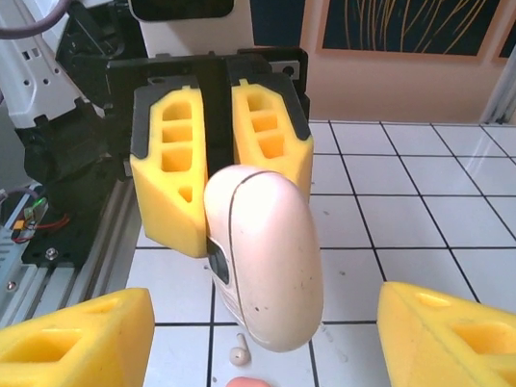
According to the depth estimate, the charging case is 94 mm from the camera.
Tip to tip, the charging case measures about 51 mm.
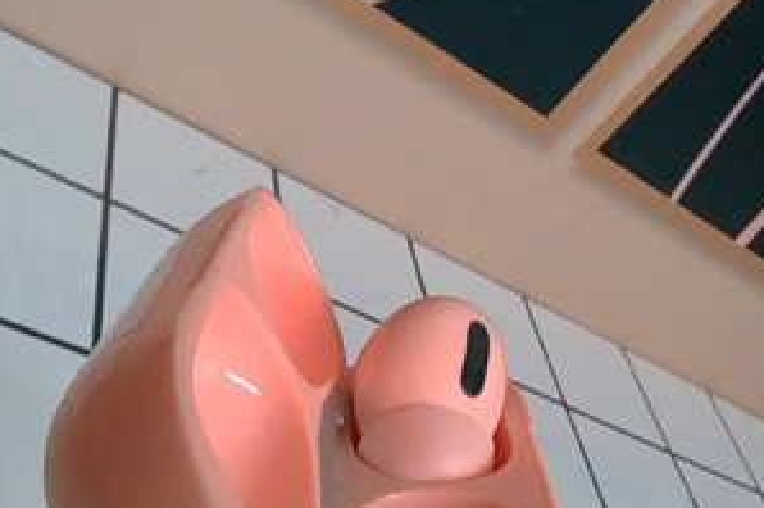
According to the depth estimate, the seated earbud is 86 mm from the camera.
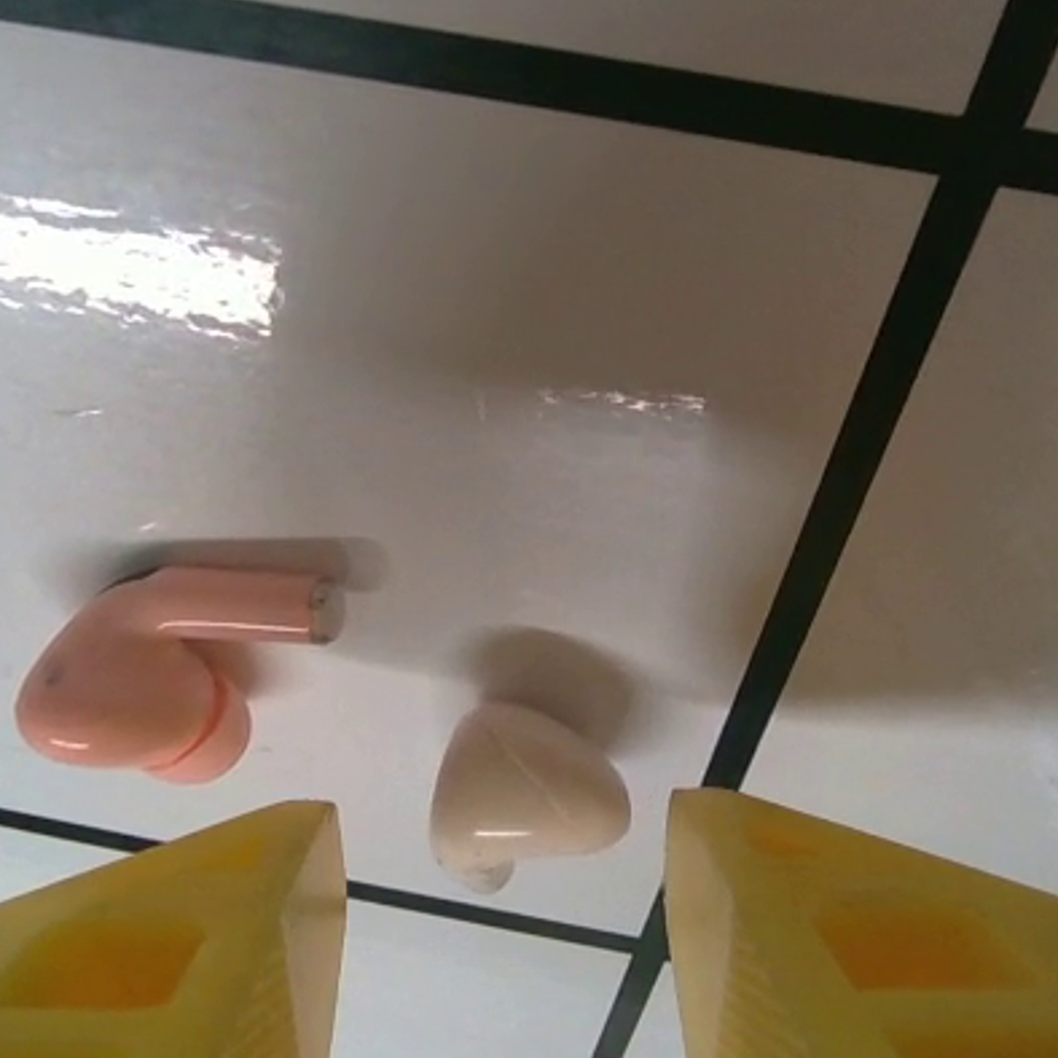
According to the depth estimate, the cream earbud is 95 mm from the camera.
